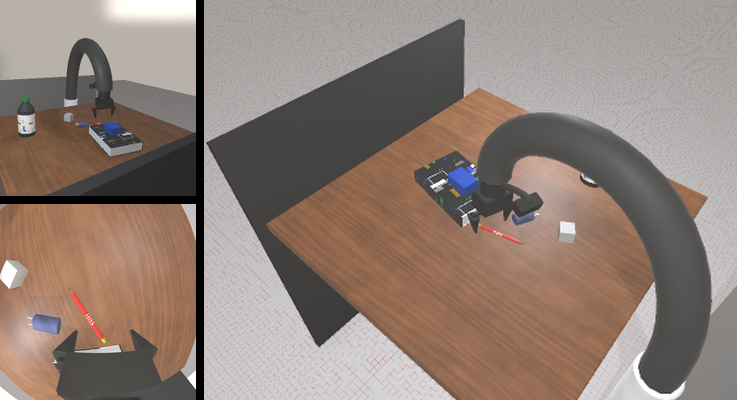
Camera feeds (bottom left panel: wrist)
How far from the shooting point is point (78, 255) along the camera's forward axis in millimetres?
146

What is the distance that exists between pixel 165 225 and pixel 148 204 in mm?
59

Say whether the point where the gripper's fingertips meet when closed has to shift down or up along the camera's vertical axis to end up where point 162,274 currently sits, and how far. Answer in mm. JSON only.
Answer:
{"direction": "up", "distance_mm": 97}

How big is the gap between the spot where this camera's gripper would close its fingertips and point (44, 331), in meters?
0.10

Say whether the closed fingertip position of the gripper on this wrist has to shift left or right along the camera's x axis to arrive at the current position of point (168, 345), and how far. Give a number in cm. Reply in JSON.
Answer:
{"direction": "right", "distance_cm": 19.1}

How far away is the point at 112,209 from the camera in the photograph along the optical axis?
0.13 metres

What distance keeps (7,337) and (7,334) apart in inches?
0.56

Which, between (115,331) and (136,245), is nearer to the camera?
(136,245)

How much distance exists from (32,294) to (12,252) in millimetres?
97

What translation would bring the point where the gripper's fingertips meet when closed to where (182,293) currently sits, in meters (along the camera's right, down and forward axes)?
(0.190, -0.062, 0.040)

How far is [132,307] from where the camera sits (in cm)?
17.8

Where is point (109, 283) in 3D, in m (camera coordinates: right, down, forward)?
(0.019, -0.030, 0.163)

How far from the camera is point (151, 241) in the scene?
0.15 meters

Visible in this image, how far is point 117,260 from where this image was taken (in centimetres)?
15.3

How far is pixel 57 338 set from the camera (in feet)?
0.60

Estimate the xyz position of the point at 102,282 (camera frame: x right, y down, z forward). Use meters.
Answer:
(0.006, -0.032, 0.161)

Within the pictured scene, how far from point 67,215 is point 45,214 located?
0.04m

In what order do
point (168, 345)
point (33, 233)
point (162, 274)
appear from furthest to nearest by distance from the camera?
point (168, 345) > point (162, 274) > point (33, 233)

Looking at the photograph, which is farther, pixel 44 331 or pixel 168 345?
pixel 168 345

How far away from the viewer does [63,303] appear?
0.16 m

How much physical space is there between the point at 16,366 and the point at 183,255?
0.56 metres

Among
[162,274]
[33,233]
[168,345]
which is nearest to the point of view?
[33,233]

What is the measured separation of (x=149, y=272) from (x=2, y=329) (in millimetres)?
354

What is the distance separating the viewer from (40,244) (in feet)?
0.44

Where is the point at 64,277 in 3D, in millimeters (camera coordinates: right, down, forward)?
(-54, -39, 154)

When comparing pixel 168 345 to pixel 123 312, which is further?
pixel 168 345

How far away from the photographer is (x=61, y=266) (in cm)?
14.8
